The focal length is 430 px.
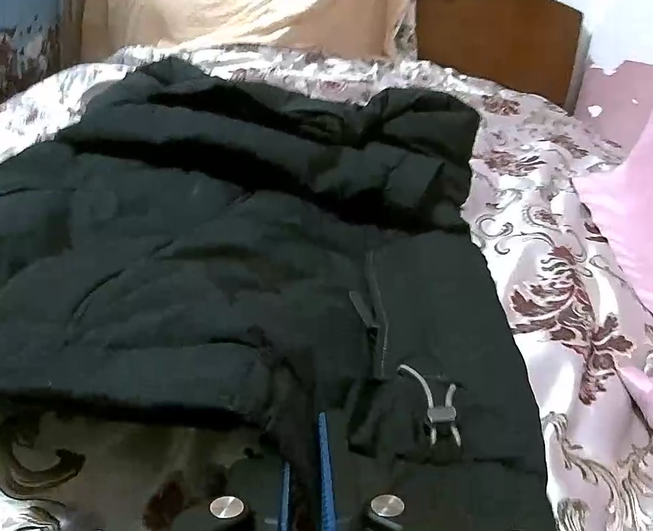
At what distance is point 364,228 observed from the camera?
0.377 m

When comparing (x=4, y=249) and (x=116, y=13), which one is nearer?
(x=4, y=249)

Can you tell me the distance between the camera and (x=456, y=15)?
1475 millimetres

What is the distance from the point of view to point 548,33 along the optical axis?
1.421m

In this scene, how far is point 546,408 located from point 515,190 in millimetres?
419

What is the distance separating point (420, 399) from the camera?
0.646 feet

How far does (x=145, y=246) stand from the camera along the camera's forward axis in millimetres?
279

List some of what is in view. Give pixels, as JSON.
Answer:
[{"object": "drawcord toggle", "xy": [440, 416]}]

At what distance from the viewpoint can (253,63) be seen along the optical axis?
36.91 inches

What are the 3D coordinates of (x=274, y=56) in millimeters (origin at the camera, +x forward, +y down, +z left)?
(1090, -592, 134)

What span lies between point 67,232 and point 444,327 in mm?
275

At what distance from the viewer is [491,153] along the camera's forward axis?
0.758 m

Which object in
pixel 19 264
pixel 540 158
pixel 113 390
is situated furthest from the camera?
pixel 540 158

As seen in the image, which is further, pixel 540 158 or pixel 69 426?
pixel 540 158

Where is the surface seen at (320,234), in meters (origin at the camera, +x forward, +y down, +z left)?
(0.344, -0.025, 0.005)

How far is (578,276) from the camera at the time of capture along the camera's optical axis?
370 millimetres

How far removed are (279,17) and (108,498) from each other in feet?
4.556

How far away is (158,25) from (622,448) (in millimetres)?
1529
